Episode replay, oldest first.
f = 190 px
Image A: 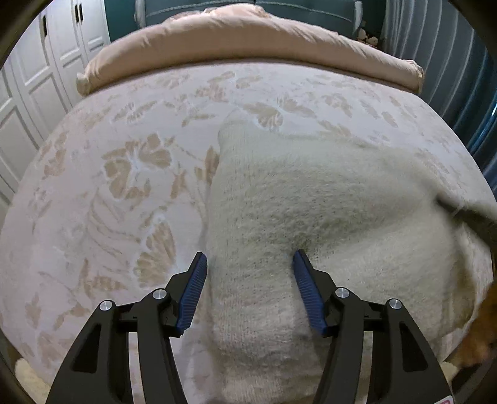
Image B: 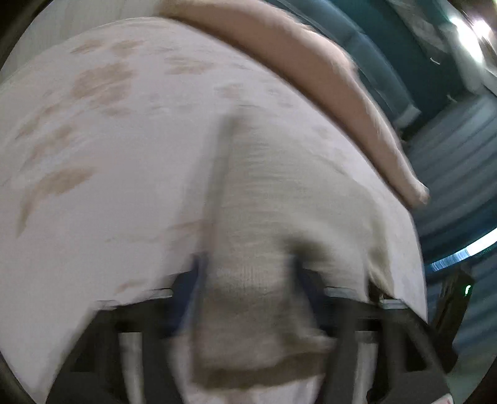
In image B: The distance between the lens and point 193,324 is 4 in.
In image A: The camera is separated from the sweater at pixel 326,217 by 5 in.
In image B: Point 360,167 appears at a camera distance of 21 in.
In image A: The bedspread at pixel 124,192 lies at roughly 9 in from the camera.
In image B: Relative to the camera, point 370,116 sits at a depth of 22 in.
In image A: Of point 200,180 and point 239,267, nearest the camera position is point 239,267.
